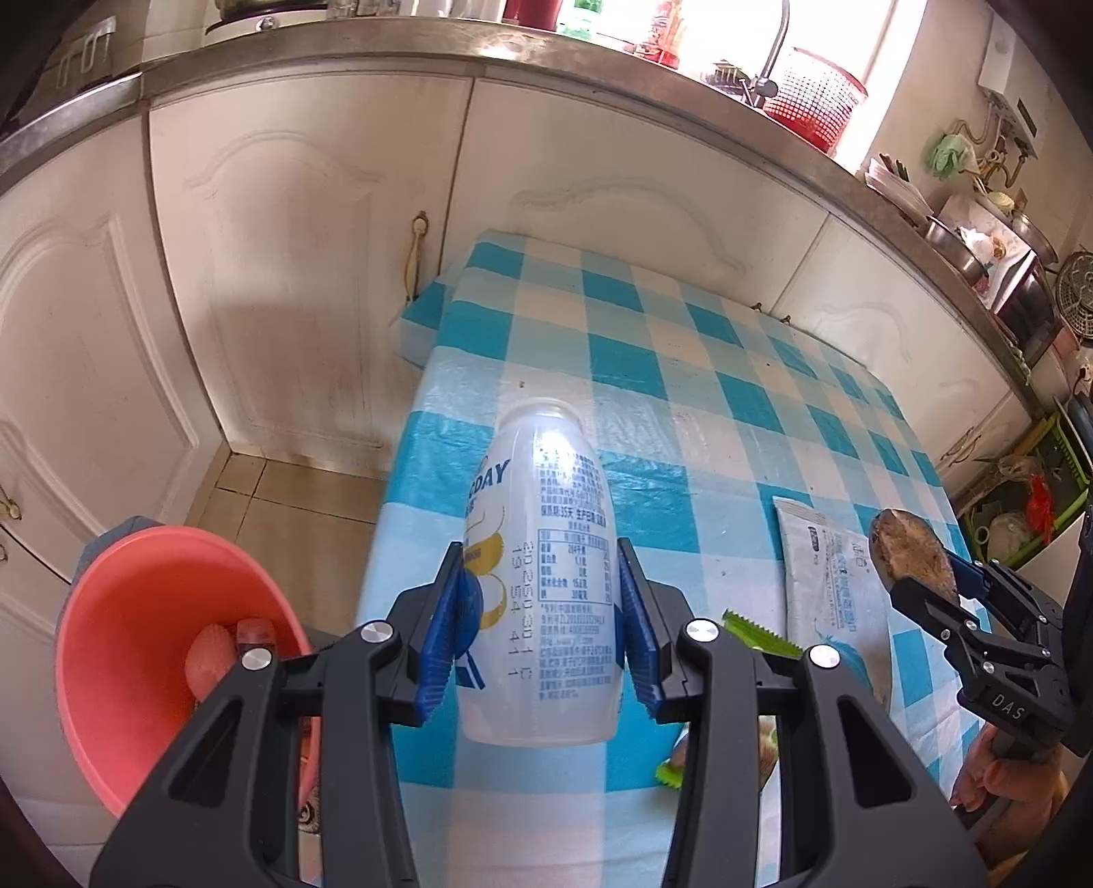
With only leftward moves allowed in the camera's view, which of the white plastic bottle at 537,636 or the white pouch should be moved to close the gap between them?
the white pouch

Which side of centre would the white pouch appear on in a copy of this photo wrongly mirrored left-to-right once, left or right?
left

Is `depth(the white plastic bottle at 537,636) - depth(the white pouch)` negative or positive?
negative

